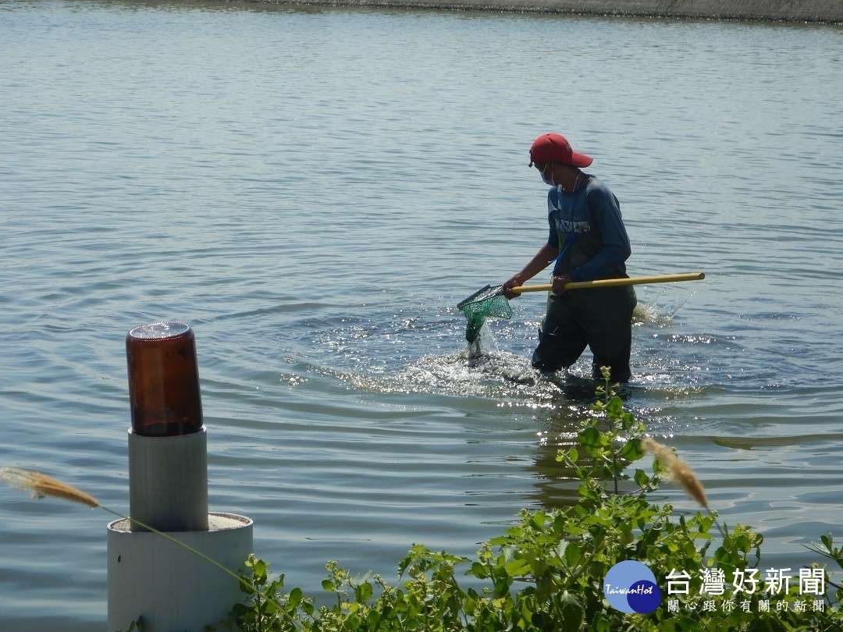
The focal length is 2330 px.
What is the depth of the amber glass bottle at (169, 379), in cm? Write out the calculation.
Edge pixels: (160, 322), (169, 436)
Physical size: about 29.2 cm
Size in the image = sqrt((169 - 160)^2 + (436 - 322)^2) = 114 px
Depth = focal length * physical size / size in the image = 2330 * 29.2 / 114 = 596.8 cm
